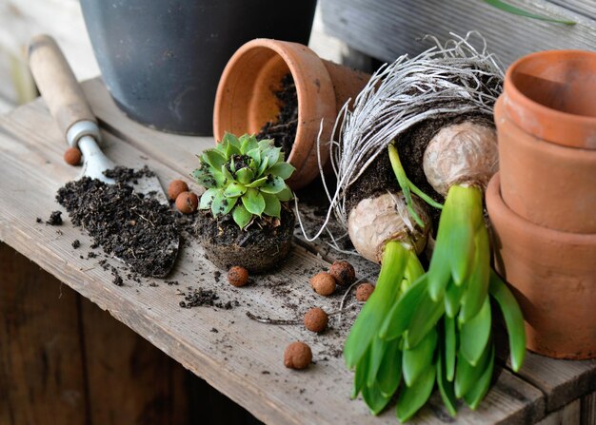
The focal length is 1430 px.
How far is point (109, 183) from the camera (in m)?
1.081
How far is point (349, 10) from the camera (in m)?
1.232
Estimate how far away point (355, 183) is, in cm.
98.4
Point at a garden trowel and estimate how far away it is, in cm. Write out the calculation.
Position in the image: (80, 119)
Edges: (30, 41), (171, 263)
Apparent size = √((171 - 30)² + (263 - 41)²) = 263 px
Actual size ≈ 21.2 cm
Depth = focal length · actual size / apparent size = 1430 · 21.2 / 263 = 115.3 cm
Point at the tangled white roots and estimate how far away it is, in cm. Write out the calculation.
Position in the image: (407, 106)
Edges: (303, 228), (486, 46)
Apparent size = √((486 - 303)² + (228 - 46)²) = 258 px
Actual size ≈ 17.8 cm
Depth = focal length · actual size / apparent size = 1430 · 17.8 / 258 = 98.7 cm
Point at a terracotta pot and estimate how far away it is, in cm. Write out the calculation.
Position in the image: (547, 280)
Edges: (494, 177), (587, 357)
Apparent size = √((587 - 494)² + (357 - 177)²) = 203 px
Actual size ≈ 12.5 cm
Depth = focal length · actual size / apparent size = 1430 · 12.5 / 203 = 88.1 cm
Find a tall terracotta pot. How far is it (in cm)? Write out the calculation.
Position in the image: (263, 106)
Edges: (223, 73), (335, 117)
Apparent size = √((335 - 223)² + (117 - 73)²) = 120 px
Actual size ≈ 9.0 cm
Depth = focal length · actual size / apparent size = 1430 · 9.0 / 120 = 107.2 cm
